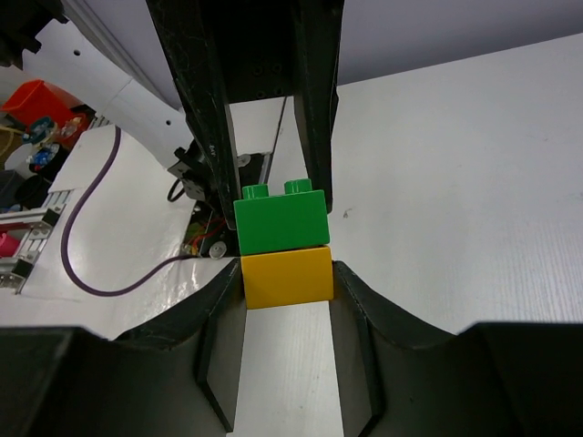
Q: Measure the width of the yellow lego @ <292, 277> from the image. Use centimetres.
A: Around 1.8 cm, I'd say.
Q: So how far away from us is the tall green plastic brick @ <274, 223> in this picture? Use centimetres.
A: About 12.4 cm from the camera.
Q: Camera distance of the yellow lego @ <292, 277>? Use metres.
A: Its depth is about 0.125 m.
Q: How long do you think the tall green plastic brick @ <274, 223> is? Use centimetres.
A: That's around 3.1 cm.
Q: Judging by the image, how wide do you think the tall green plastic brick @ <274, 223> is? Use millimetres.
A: 19 mm, roughly.
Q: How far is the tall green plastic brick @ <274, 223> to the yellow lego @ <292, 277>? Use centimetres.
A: I get 2.0 cm.
